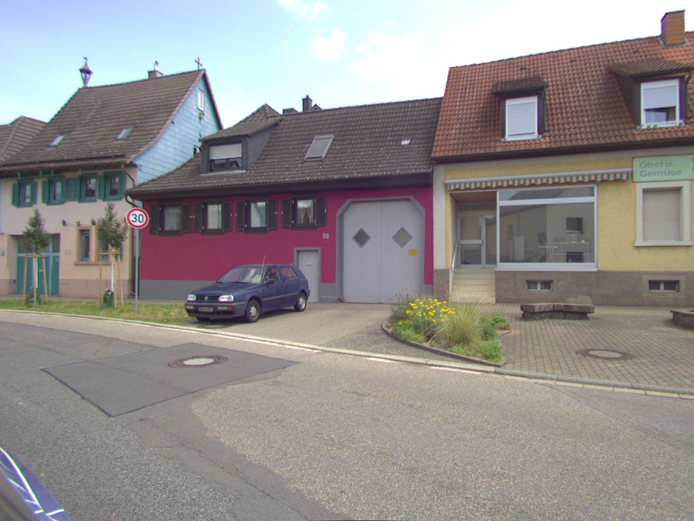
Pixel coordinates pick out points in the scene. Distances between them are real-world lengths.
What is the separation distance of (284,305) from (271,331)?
265 centimetres

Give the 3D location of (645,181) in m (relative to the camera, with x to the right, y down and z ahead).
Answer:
(8.78, -2.27, 12.40)

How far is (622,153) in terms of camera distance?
497 inches

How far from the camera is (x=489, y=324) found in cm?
775

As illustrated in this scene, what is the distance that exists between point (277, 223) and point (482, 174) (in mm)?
7740

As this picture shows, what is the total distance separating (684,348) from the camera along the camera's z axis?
6.44 metres

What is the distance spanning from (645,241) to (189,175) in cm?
1710

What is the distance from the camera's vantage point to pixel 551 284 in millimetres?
13273

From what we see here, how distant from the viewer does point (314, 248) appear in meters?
16.3

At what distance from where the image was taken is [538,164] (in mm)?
13489

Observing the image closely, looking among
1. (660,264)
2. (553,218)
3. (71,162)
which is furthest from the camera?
(71,162)

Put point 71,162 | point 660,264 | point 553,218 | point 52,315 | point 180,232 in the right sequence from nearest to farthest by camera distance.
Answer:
point 660,264
point 52,315
point 553,218
point 180,232
point 71,162

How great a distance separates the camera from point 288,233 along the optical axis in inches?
655

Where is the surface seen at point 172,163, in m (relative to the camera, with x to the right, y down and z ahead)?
(-8.65, -4.68, 21.91)

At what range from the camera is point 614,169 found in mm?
12559

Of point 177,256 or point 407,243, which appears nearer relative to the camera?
point 407,243

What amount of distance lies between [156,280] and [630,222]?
58.4 feet

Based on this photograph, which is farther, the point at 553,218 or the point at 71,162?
the point at 71,162

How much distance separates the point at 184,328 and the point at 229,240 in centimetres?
789

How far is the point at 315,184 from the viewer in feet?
51.3

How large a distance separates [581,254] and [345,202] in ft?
26.3

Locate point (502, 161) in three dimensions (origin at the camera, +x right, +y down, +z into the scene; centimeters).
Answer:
(506, -312, 1389)

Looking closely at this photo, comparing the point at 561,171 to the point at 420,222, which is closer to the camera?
the point at 561,171
